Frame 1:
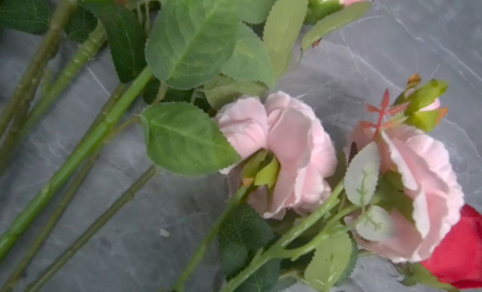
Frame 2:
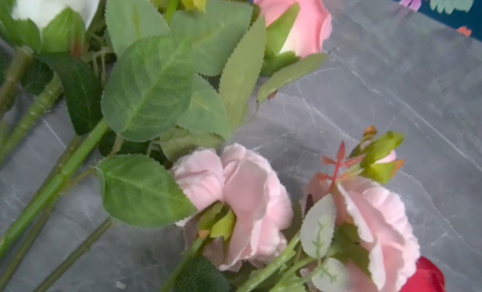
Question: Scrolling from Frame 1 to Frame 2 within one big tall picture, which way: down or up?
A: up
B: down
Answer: A: up

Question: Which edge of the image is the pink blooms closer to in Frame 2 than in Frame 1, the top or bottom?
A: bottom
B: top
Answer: A: bottom

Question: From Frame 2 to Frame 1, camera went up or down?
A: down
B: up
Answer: A: down

